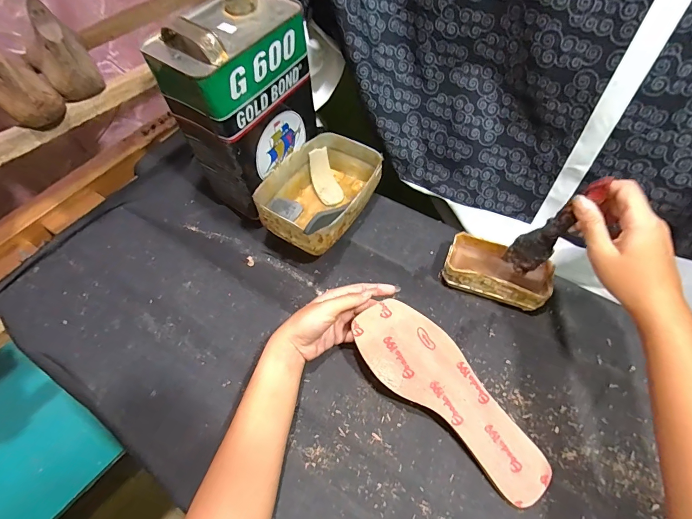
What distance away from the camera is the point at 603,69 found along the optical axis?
0.419 m

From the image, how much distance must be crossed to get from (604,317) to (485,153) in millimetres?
279

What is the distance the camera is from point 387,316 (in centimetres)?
40.4

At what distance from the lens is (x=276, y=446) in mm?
349

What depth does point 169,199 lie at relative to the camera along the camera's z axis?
60.8cm

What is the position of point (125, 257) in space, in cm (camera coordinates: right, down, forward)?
(-31.5, -0.3, 52.5)

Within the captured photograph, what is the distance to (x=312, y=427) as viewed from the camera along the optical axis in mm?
400

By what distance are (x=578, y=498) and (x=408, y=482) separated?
16.4 cm

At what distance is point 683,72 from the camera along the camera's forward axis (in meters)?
0.389

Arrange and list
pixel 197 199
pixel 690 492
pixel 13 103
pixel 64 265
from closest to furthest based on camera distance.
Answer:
pixel 690 492 → pixel 13 103 → pixel 64 265 → pixel 197 199

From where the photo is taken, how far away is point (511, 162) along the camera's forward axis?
1.851ft

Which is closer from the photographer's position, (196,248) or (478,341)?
(478,341)

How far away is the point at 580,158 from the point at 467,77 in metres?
0.193

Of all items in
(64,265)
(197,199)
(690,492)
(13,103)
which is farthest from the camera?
(197,199)

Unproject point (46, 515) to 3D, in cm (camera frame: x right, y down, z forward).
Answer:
(-46.4, 39.7, 57.0)

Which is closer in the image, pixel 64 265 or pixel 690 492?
pixel 690 492

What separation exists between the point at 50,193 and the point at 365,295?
533mm

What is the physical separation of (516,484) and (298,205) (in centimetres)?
42.9

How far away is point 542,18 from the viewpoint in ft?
1.391

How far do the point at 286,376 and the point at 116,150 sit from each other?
0.513m

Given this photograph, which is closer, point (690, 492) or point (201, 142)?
point (690, 492)

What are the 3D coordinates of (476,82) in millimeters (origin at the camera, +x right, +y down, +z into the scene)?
(188, -256, 532)

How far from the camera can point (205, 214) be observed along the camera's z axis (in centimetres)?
61.4
